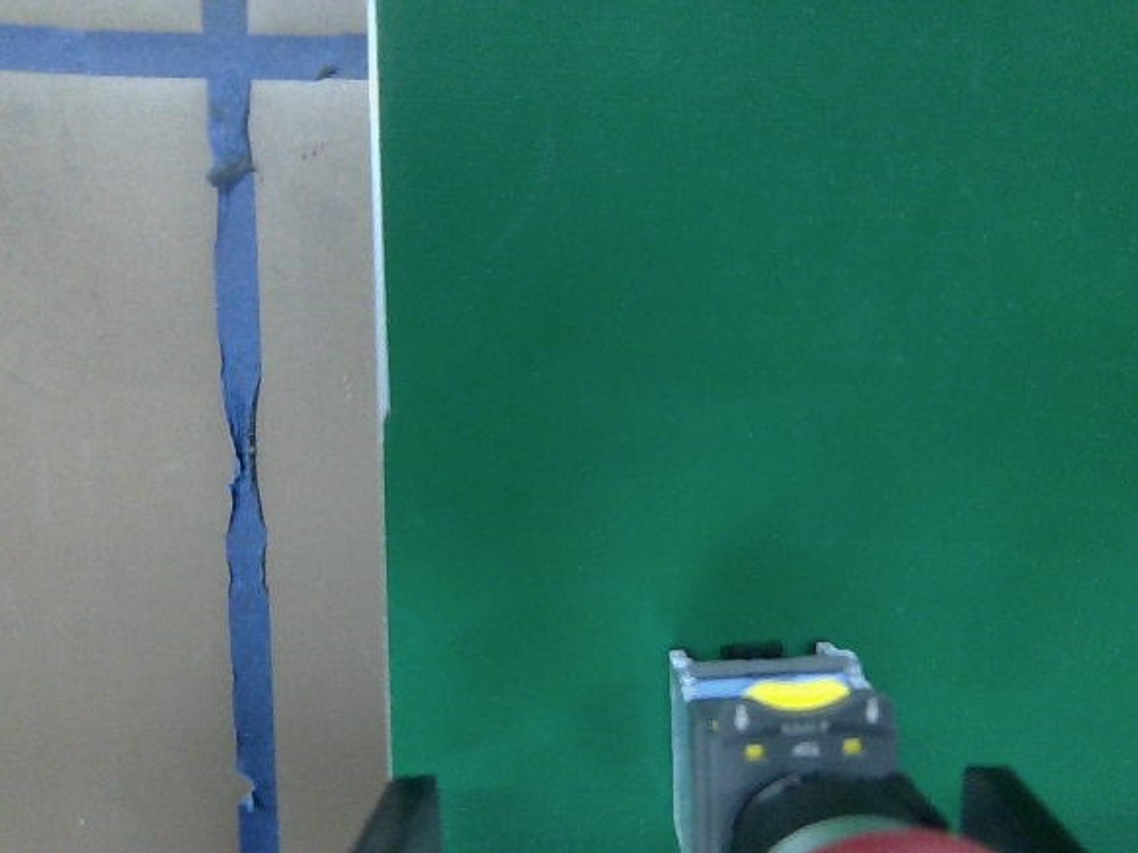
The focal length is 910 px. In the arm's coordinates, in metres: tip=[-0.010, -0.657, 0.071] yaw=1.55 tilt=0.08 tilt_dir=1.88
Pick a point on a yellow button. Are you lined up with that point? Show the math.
Yellow button: pixel (809, 693)
Going straight down, the gripper lands at: (695, 795)
Offset right in the picture ≈ 0.014 m
Offset up in the picture ≈ 0.025 m
Picture right, in the arm's axes = (cos(yaw), sin(yaw)) = (cos(1.55), sin(1.55)) = (0.021, 1.000)
Picture up, in the arm's axes = (-sin(yaw), cos(yaw)) = (-1.000, 0.021)
Move = offset right × picture right + offset up × picture up = 0.014 × (0.021, 1.000) + 0.025 × (-1.000, 0.021) = (-0.025, 0.015) m
Target = tip + move = (-0.010, -0.657) + (-0.025, 0.015) = (-0.035, -0.642) m
Distance to move = √((-0.025)² + 0.015²) = 0.029 m
Lined up (within 0.02 m)? 0.029 ≥ 0.02, so no
